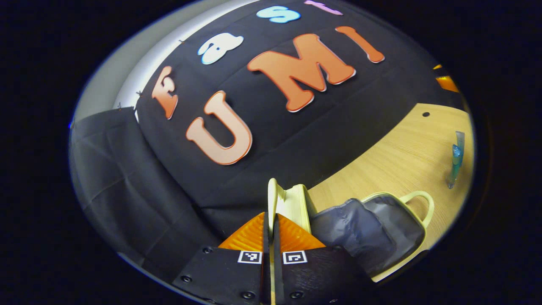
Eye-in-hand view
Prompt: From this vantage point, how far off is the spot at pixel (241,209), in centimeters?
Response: 79.1 cm

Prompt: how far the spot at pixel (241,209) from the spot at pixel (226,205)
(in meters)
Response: 0.103 m

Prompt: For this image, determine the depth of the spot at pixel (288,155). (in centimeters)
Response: 65.7 cm

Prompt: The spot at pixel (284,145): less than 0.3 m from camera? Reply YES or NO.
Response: NO

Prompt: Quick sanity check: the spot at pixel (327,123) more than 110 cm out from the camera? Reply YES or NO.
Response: NO

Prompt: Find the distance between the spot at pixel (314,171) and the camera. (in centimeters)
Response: 69.6 cm

